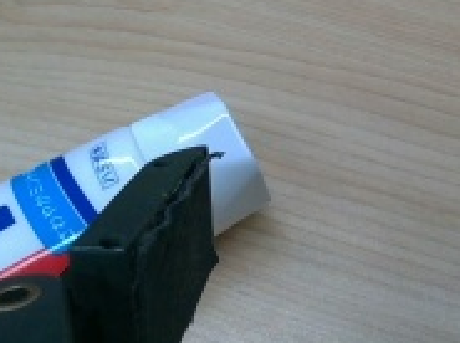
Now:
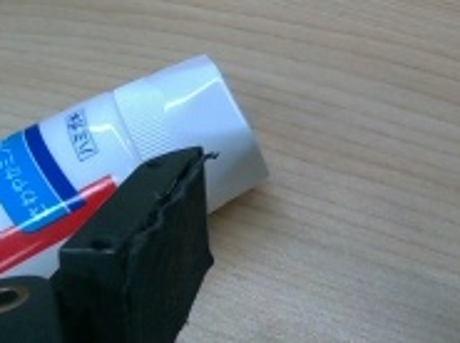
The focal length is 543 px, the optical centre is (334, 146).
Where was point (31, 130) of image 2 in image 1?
[56, 161]
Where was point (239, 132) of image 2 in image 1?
[244, 162]
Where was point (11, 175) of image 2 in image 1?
[41, 202]
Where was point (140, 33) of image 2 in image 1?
[147, 69]
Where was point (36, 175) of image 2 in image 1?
[63, 202]
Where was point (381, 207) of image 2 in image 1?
[372, 228]
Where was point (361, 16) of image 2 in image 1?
[351, 52]
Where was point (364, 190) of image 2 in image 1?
[356, 212]
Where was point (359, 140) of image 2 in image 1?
[351, 167]
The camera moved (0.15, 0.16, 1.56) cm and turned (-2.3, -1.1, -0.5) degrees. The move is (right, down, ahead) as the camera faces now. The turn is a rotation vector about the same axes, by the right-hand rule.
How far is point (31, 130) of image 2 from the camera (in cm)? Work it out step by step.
Match in image 1: (56, 161)
Lens distortion: small
Without the rotation = (56, 161) rotated by (2.3, 1.1, 0.5) degrees = (69, 137)
Parallax in x = 69 - 31 = 38 px
Pixels from centre = 69 - 334 = -265 px
Depth = (focal length * move right - pixels from centre * move ahead) / parallax = (543 * 0.15 - (-265) * 1.56) / 38 = (81.45 - (-413.4)) / 38 = 494.85 / 38 = 13.0 cm
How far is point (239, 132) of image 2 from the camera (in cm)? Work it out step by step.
Match in image 1: (244, 162)
Lens distortion: small
Without the rotation = (244, 162) rotated by (2.3, 1.1, 0.5) degrees = (255, 139)
Parallax in x = 255 - 239 = 16 px
Pixels from centre = 255 - 334 = -79 px
Depth = (focal length * move right - pixels from centre * move ahead) / parallax = (543 * 0.15 - (-79) * 1.56) / 16 = (81.45 - (-123.24)) / 16 = 204.69 / 16 = 12.8 cm
